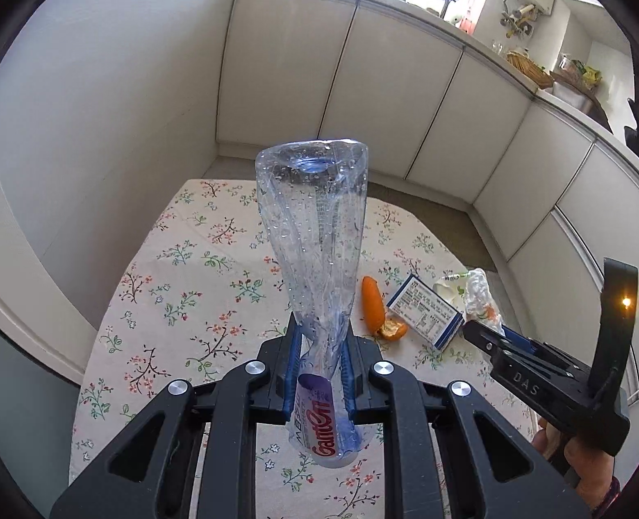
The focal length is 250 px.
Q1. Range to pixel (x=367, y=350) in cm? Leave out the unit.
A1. 8.8

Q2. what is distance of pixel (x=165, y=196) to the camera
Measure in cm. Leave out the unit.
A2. 59.3

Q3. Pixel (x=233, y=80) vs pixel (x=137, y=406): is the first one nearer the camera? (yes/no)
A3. no

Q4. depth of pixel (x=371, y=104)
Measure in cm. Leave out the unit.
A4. 76.5

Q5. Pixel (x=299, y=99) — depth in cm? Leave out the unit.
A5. 75.8

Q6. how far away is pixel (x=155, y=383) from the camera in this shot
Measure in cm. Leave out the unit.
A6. 19.5

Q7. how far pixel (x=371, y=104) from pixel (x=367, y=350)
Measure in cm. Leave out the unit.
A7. 90.9

